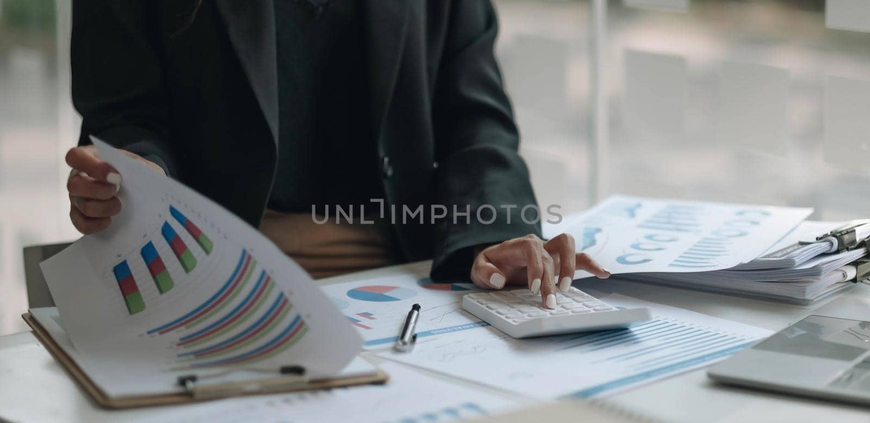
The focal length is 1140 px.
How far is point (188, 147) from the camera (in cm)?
128.8
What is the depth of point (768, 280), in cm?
106.4
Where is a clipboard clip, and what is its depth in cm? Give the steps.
Position in the image: (243, 386)
Edge pixels: (179, 385), (306, 378)
Span in pixels = √((306 - 179)² + (385 - 378)²) = 127 px
True span ≈ 9.0 cm
Distance from the camera = focal length · true span / span in pixels = 1140 · 9.0 / 127 = 80.8 cm
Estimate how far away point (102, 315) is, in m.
0.923
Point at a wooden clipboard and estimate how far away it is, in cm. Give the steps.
Position in the image: (172, 396)
Edge pixels: (47, 349), (386, 380)
Span in pixels = √((386 - 47)² + (380 - 349)²) = 340 px
True span ≈ 24.7 cm
Distance from the camera = focal length · true span / span in pixels = 1140 · 24.7 / 340 = 82.8 cm
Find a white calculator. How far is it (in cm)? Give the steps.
Position in the image: (546, 319)
Edge pixels: (462, 307), (652, 318)
Span in pixels = √((652 - 462)² + (318 - 307)²) = 190 px
True span ≈ 15.9 cm
Distance from the camera = focal length · true span / span in pixels = 1140 · 15.9 / 190 = 95.4 cm
